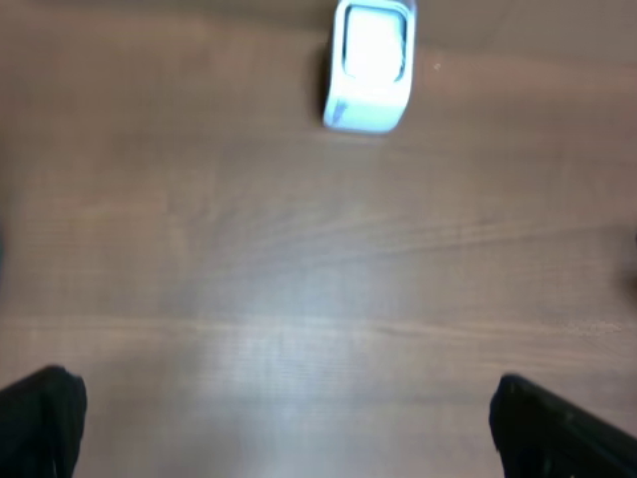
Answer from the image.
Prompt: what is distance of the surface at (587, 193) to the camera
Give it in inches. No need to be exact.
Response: ~22 in.

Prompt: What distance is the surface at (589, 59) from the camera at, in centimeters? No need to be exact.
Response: ~65 cm.

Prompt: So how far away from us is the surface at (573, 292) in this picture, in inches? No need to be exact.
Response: ~20 in.

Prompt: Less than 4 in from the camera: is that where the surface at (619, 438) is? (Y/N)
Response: Y.

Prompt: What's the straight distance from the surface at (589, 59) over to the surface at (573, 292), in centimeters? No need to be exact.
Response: ~36 cm.

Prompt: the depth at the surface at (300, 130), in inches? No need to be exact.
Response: ~20 in.

